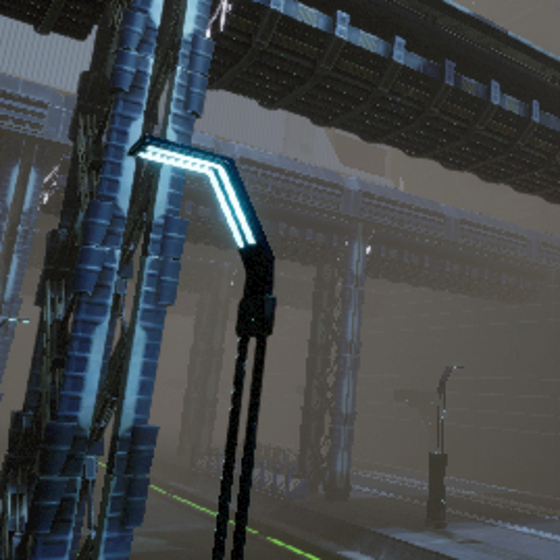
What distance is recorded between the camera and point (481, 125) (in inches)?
552

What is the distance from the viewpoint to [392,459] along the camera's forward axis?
45.9 metres

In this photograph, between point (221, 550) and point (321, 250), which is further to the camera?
point (321, 250)

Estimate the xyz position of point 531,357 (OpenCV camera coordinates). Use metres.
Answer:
(14.24, 4.31, 36.05)

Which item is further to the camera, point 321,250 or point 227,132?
point 227,132

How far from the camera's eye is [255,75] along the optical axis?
12.9 m

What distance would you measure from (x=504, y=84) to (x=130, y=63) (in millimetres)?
8344

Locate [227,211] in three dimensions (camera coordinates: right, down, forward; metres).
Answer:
(-0.31, -0.46, 4.40)

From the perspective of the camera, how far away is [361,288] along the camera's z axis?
29.9m

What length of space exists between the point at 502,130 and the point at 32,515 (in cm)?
1145

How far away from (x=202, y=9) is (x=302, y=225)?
18421 millimetres

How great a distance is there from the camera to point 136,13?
1031 centimetres

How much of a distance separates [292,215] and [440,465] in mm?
11624

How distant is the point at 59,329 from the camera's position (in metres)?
10.7

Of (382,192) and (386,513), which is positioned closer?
(386,513)

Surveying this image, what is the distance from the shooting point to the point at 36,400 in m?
11.7

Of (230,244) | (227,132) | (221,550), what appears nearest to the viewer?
(221,550)

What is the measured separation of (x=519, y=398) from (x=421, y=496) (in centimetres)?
889

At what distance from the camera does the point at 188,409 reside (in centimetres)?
4416

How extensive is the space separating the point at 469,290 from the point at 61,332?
1071 inches

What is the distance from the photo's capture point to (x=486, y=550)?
20.4 m

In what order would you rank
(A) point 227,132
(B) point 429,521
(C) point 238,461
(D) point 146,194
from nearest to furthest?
(D) point 146,194, (B) point 429,521, (C) point 238,461, (A) point 227,132

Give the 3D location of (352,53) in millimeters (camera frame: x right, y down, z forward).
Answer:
(1484, -4517, 12825)
